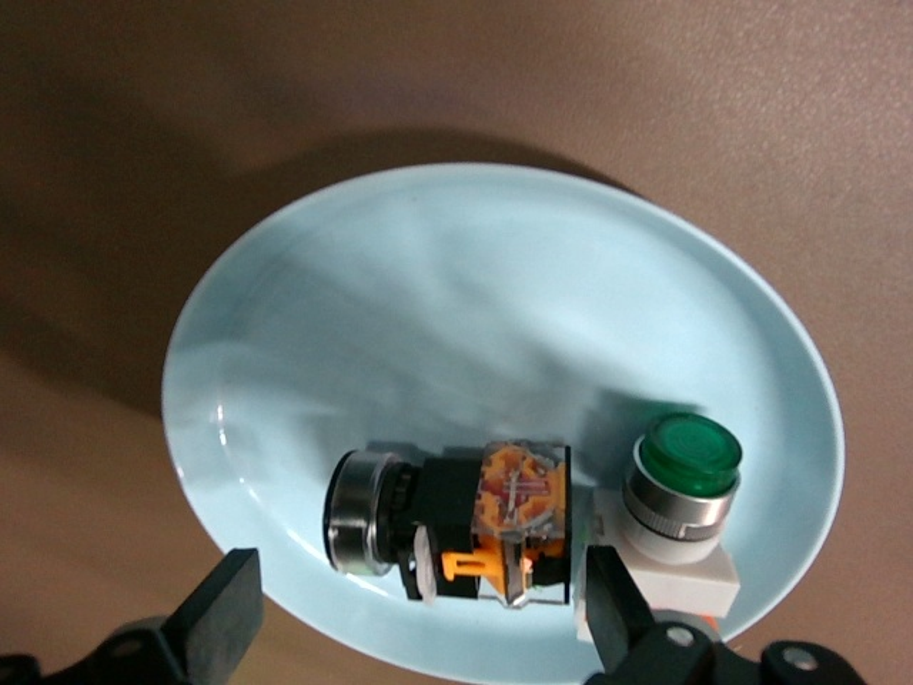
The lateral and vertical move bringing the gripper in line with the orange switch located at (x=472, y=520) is 1.3 centimetres to the right and 2.2 centimetres up.
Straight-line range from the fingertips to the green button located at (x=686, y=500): 7.7 centimetres.
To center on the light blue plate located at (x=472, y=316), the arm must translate right.
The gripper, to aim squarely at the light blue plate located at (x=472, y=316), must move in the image up.
